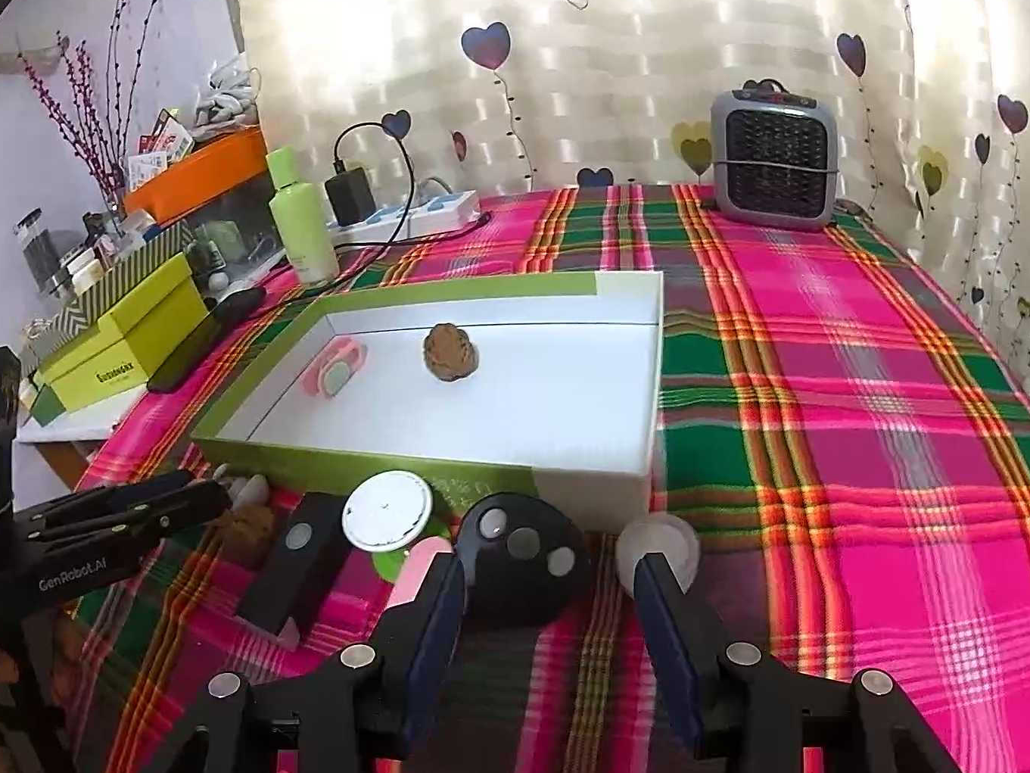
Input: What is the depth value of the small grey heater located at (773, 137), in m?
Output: Approx. 0.300 m
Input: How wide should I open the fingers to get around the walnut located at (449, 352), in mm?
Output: Approx. 26 mm
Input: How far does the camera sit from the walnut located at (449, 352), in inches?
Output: Approx. 9.4 in
